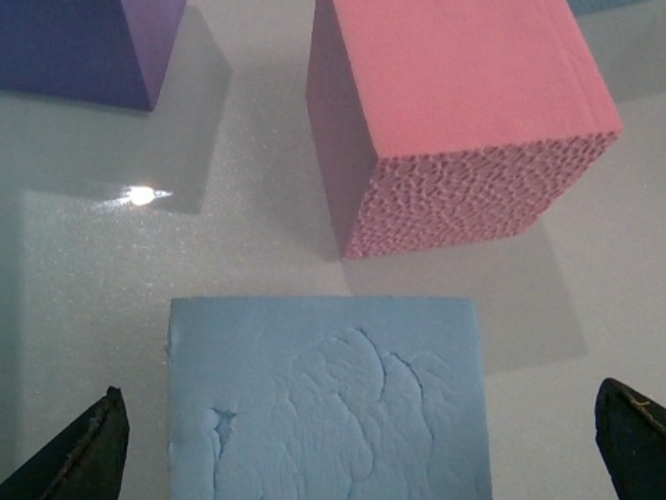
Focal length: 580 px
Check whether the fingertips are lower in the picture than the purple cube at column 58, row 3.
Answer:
yes
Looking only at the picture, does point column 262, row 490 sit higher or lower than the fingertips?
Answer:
lower
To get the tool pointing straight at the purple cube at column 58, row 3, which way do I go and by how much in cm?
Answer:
7.0 left; 5.4 up
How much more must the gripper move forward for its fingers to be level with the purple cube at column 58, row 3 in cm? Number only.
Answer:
8.6
